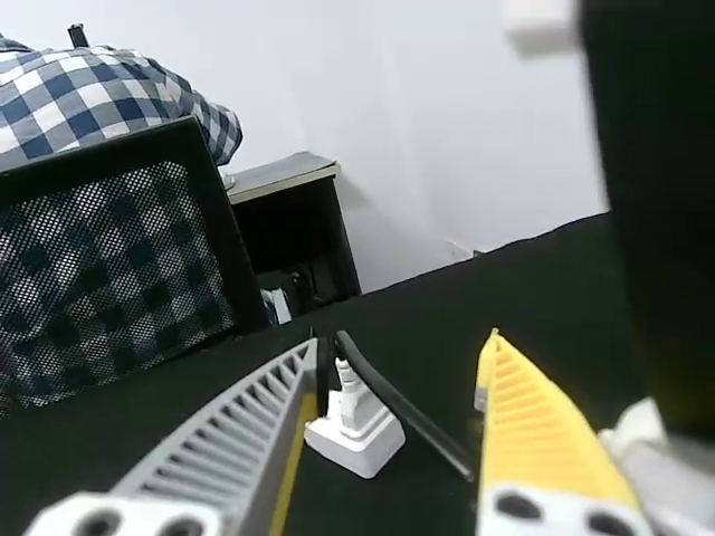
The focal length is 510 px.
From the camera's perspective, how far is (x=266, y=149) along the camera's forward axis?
1.634m

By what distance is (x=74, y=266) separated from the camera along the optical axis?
0.510 metres

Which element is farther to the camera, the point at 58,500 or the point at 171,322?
the point at 171,322

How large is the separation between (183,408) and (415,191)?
1401 mm

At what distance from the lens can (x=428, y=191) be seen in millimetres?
1596

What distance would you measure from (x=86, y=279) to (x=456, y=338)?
392mm

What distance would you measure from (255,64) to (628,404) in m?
1.504

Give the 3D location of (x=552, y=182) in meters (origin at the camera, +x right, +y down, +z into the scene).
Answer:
(0.432, -0.167, 1.059)

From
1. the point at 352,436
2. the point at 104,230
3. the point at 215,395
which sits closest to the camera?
the point at 352,436

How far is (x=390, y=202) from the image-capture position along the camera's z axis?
166.2 cm

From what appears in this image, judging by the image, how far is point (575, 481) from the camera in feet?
0.268

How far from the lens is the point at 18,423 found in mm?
364

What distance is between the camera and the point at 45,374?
1.796ft

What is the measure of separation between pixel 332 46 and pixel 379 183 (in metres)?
0.434

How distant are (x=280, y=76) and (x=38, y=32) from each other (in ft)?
2.183

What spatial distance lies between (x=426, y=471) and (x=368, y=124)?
144.7cm

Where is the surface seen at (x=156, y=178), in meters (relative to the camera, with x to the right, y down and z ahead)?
(-0.188, -0.084, 0.508)

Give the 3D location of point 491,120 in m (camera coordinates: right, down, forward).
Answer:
(0.335, -0.327, 1.165)

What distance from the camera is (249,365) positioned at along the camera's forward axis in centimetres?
35.2

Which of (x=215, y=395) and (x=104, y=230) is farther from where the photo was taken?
(x=104, y=230)

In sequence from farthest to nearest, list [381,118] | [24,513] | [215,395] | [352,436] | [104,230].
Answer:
[381,118], [104,230], [215,395], [24,513], [352,436]

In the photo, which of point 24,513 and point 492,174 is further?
point 492,174

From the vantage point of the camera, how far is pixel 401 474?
0.228m
